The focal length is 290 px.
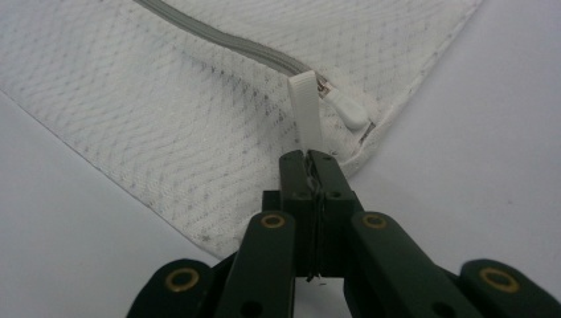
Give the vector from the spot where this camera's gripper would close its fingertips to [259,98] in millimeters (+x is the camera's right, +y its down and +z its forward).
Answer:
(-17, -31, 3)

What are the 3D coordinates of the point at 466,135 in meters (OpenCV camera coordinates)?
(0.079, -0.010, 0.121)

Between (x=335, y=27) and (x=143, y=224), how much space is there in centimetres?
12.5

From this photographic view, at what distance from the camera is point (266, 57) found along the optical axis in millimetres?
135

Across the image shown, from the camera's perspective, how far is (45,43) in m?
0.14

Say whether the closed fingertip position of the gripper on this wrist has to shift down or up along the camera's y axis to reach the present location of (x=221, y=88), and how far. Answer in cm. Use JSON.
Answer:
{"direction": "up", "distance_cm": 3.7}

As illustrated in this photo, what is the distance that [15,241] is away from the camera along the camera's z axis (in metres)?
0.11

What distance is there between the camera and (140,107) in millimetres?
134

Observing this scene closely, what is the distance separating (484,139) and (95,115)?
172 mm

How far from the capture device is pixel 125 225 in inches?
4.39

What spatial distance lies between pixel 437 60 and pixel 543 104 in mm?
48

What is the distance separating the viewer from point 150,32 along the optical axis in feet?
0.47

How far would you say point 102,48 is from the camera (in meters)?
0.14

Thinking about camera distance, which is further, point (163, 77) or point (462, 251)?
point (163, 77)

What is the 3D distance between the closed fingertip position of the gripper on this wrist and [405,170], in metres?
0.04

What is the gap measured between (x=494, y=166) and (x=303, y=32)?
103 mm

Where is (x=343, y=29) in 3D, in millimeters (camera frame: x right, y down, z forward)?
(31, -63, 141)

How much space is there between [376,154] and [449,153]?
0.03m

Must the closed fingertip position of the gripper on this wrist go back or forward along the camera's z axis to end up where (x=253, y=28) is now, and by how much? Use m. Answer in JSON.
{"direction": "forward", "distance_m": 0.032}

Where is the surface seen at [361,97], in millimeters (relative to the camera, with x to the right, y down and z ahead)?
(37, -27, 128)

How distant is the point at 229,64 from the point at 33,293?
119 millimetres

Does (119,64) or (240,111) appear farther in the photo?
(119,64)

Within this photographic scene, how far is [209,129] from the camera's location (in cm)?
11.6

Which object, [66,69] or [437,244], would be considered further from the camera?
[66,69]

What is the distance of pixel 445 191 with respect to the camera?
113mm
